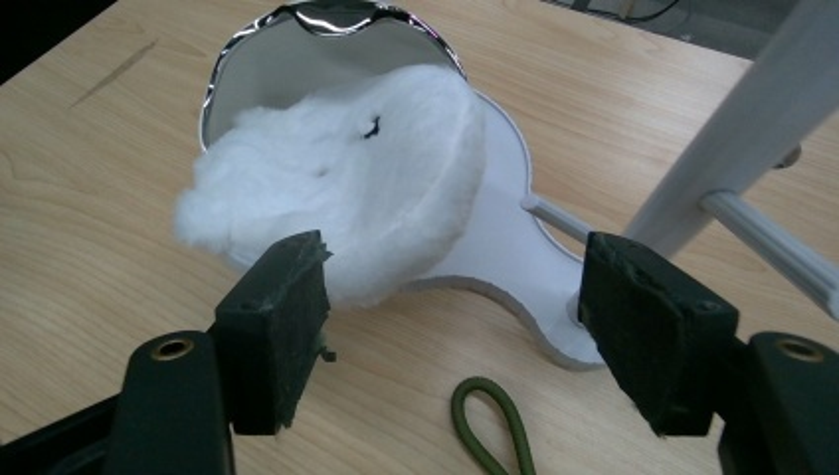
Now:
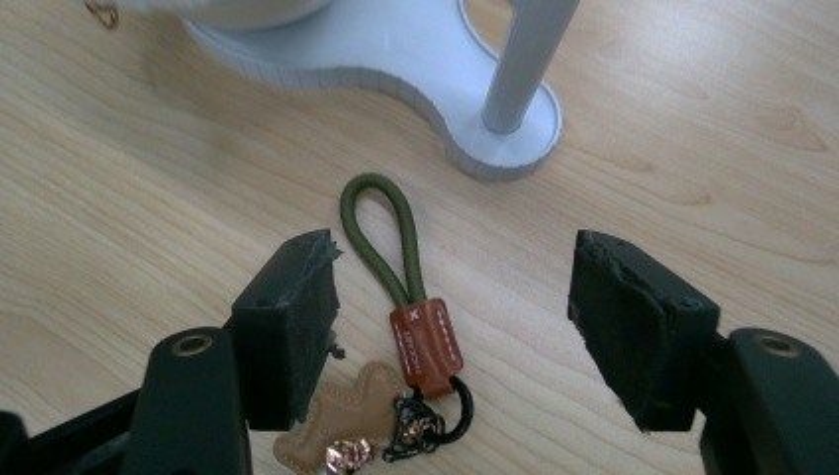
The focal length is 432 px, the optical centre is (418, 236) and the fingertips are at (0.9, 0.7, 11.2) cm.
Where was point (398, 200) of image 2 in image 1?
[502, 397]
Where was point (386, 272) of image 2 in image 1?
[497, 469]
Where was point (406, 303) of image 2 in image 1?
out of view
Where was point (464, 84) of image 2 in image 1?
[547, 284]
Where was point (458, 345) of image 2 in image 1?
out of view
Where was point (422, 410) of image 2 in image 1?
out of view
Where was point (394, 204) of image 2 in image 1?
[500, 403]
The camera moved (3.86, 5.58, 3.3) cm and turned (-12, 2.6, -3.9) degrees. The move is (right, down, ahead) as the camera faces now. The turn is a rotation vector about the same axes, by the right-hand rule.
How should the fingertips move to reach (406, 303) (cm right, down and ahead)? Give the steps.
Match in image 1: out of view, so can't triangulate
Estimated depth ≈ 18.7 cm
Right of the camera = (x - centre x) × depth / focal length = (406 - 418) × 18.7 / 432 = -0.5 cm
Down from the camera = (y - centre y) × depth / focal length = (303 - 236) × 18.7 / 432 = 2.9 cm
Offset = (right, down, depth) - fingertips = (-0.5, 2.9, 18.7) - (0.9, 0.7, 11.2) = (-1.4, 2.2, 7.5) cm
Is that point where the fingertips would close? no
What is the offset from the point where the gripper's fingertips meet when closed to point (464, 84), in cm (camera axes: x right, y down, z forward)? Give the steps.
Match in image 1: (547, 284)
Lens distortion: small
Without the rotation = (547, 284) rotated by (12, -2.6, 3.9) degrees = (525, 201)
Disparity in y = 201 - 84 = 117 px
Pixels from centre = 201 - 236 = -35 px
Depth = (focal length × move down - pixels from centre × move ahead) / disparity = (432 × 5.58 - (-35) × 3.3) / 117 = (2410.56 - (-115.5)) / 117 = 2526.06 / 117 = 21.6 cm
Right of the camera = (x - centre x) × depth / focal length = (464 - 418) × 21.6 / 432 = 2.3 cm
Down from the camera = (y - centre y) × depth / focal length = (84 - 236) × 21.6 / 432 = -7.6 cm
Offset = (right, down, depth) - fingertips = (2.3, -7.6, 21.6) - (0.9, 0.7, 11.2) = (1.4, -8.3, 10.4) cm
Is that point where the fingertips would close? no
